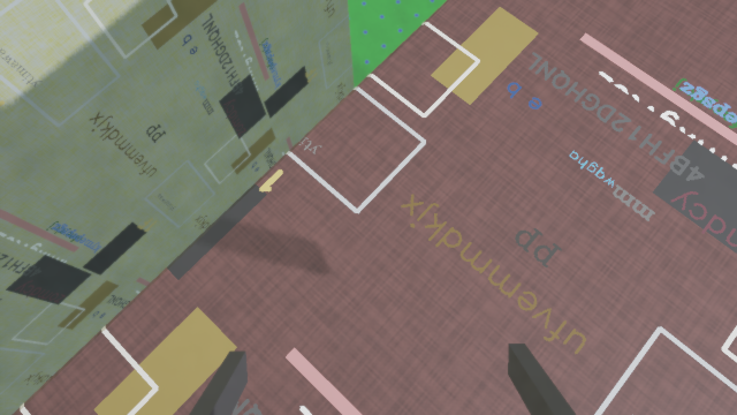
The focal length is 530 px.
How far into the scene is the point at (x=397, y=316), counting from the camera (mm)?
199
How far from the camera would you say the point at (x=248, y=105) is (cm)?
67.4
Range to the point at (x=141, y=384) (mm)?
192
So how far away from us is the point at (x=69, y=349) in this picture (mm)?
734
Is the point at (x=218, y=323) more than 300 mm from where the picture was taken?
no
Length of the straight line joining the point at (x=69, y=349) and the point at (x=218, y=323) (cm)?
66.1
